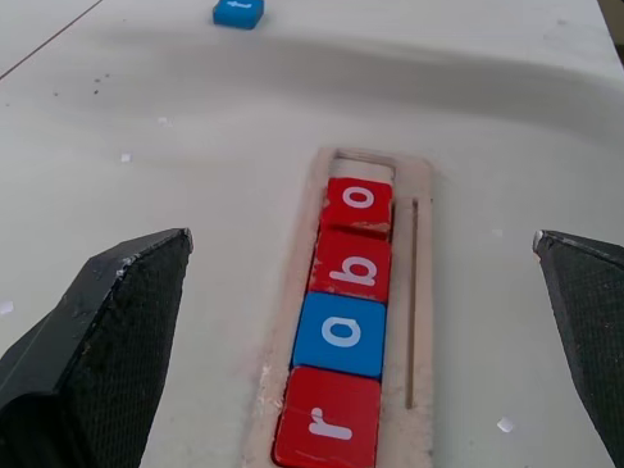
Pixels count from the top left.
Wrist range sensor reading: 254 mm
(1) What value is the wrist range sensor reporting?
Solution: 254 mm
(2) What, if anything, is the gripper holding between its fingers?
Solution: The gripper isn't holding anything; its fingers are open.
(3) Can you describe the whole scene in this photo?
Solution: A narrow wooden holder containing a row of red and blue lettered blocks sits on a pale, slightly marked surface. Another blue block lies apart near the top edge of the view. Two dark gripper fingers reach in from the left and right sides.
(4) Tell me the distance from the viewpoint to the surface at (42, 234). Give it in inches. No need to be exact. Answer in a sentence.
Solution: It's roughly 8in from the lens.
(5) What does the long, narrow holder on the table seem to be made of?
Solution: It seems to be made of light-coloured wood.
